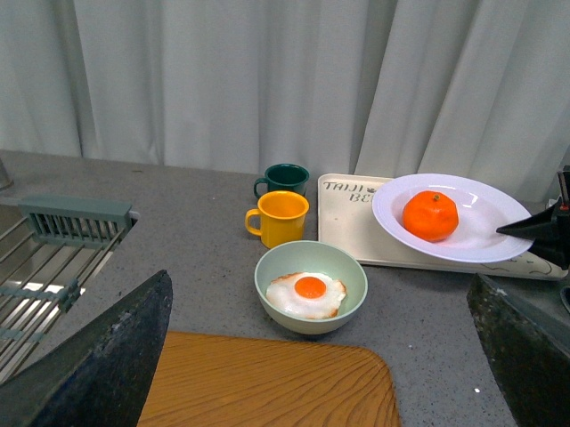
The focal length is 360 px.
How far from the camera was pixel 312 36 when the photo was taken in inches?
23.88

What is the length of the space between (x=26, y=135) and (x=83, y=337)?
2.978 ft

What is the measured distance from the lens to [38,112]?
737mm

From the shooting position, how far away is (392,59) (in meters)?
0.597

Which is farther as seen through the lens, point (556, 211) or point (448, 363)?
point (556, 211)

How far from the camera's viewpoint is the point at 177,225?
0.598 m

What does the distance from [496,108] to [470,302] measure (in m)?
0.680

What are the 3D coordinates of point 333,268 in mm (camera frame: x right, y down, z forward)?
(66, 67, 478)

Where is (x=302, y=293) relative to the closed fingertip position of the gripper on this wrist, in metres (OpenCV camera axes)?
(0.012, 0.075, 0.343)

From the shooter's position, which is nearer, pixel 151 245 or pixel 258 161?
pixel 151 245

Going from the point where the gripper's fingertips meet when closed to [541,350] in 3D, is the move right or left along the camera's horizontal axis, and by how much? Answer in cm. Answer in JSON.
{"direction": "right", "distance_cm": 4.4}

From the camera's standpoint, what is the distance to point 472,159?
69.5 cm

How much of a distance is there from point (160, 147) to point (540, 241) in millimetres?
704

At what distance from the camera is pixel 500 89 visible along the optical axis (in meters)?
0.627

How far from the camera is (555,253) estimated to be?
1.468 ft

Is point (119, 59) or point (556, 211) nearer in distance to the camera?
point (556, 211)

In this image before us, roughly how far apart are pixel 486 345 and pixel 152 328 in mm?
85

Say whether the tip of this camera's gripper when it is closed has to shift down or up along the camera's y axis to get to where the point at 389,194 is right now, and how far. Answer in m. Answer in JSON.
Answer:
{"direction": "up", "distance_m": 0.058}

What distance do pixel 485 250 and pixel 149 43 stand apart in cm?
65.8

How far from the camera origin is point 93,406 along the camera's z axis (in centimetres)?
6.6

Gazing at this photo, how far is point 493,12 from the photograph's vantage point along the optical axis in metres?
0.548

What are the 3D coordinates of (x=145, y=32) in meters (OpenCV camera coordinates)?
(-0.252, -0.340, 0.642)

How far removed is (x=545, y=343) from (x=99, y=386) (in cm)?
9.0

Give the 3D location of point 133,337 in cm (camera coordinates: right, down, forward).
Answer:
(-3.3, 2.6, 7.7)

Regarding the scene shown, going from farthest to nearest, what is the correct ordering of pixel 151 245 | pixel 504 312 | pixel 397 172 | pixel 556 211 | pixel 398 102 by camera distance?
pixel 397 172
pixel 398 102
pixel 151 245
pixel 556 211
pixel 504 312

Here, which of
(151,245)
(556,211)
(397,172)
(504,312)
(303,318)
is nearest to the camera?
(504,312)

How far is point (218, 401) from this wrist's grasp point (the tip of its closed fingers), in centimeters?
29.4
